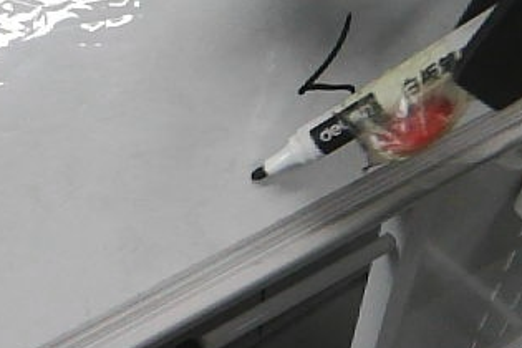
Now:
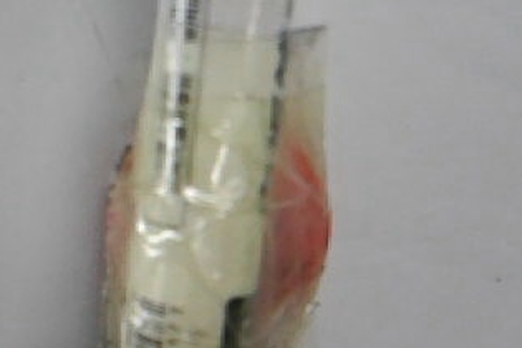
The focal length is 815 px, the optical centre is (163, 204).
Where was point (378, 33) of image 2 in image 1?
out of view
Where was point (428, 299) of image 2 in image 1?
out of view
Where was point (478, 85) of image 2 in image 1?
out of view
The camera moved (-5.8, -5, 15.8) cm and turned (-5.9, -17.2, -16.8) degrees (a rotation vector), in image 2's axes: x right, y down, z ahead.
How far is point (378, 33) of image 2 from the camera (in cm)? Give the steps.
Match in image 1: out of view, so can't triangulate
Depth ≈ 11.3 cm
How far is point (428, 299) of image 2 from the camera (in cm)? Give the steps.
Match in image 1: out of view, so can't triangulate
Depth ≈ 12.5 cm
